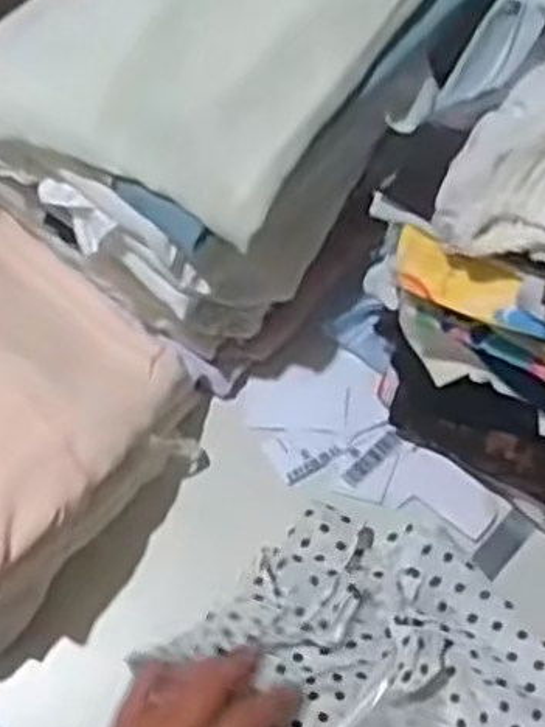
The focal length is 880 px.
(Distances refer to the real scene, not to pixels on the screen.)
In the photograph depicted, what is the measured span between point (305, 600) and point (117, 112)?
0.30 m

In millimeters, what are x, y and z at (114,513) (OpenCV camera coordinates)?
(-103, 98, 561)

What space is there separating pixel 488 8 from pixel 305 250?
17.6 cm

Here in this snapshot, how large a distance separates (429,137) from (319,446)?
0.21 metres

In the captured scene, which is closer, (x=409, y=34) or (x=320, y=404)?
(x=409, y=34)

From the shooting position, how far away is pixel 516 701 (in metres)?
0.55

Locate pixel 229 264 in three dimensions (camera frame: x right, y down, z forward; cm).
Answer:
(-2.7, -5.5, 55.5)

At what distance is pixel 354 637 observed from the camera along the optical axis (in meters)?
0.55

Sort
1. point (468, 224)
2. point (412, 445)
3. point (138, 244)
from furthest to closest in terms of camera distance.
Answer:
point (412, 445) → point (138, 244) → point (468, 224)

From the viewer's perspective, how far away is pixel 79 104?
50.6 centimetres

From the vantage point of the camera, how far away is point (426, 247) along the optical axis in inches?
20.62

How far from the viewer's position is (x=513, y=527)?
61.9cm

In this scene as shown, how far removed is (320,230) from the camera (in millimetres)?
608

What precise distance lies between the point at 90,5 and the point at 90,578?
0.34 meters

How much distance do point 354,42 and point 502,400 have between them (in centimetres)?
22.1

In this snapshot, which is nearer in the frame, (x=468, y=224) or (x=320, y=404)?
(x=468, y=224)

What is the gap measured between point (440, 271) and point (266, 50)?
0.15 meters

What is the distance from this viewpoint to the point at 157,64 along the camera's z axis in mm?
517

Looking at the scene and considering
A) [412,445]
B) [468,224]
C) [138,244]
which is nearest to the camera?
[468,224]

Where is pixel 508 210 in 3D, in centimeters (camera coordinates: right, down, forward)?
(11.6, -7.1, 47.2)

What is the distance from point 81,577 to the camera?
558mm

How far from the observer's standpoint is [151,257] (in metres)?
0.53

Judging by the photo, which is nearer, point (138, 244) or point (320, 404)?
point (138, 244)
